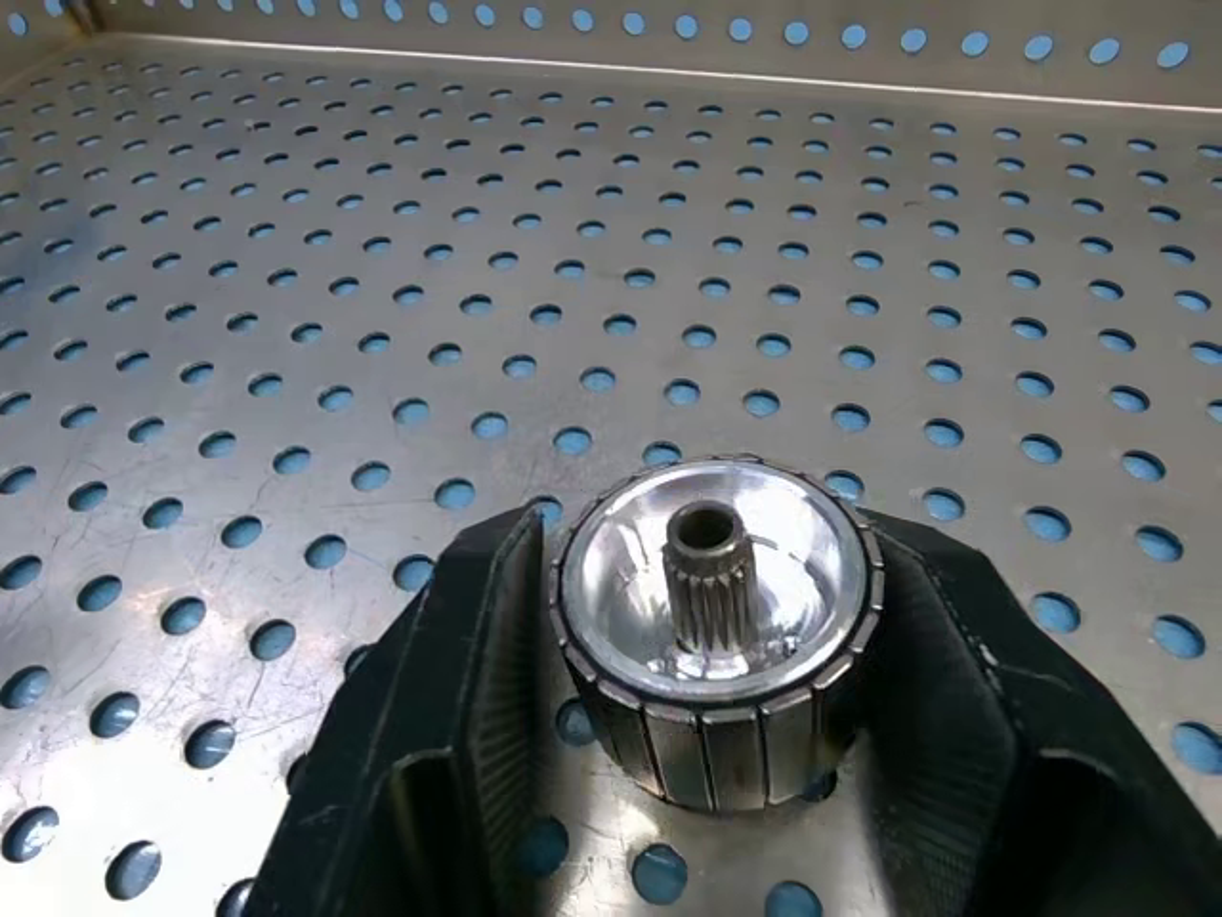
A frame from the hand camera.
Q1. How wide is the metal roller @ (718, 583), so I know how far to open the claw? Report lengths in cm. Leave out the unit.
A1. 3.4

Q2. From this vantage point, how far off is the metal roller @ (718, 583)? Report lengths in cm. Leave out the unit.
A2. 7.8

